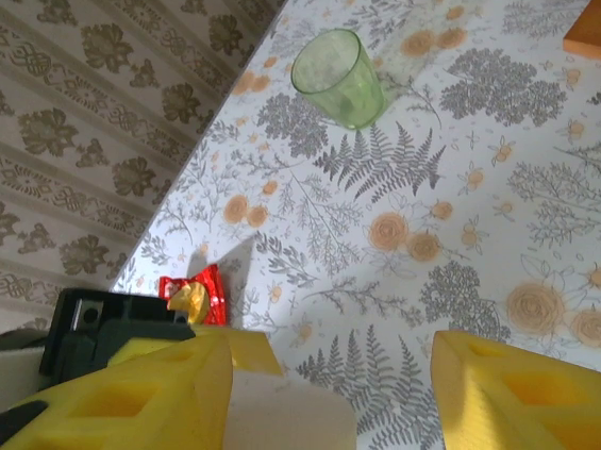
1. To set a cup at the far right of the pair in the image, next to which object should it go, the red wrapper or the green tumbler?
the green tumbler
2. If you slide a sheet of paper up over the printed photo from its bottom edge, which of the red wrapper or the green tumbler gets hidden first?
the red wrapper
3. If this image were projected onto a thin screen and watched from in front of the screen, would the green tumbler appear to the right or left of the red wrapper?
right
